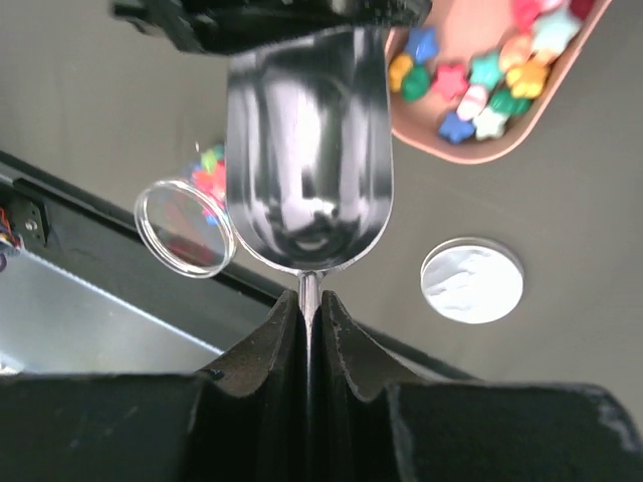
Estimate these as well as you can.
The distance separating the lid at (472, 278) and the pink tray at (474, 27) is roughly 19 centimeters.
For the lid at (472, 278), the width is 8 centimeters.
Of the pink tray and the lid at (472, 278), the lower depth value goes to the pink tray.
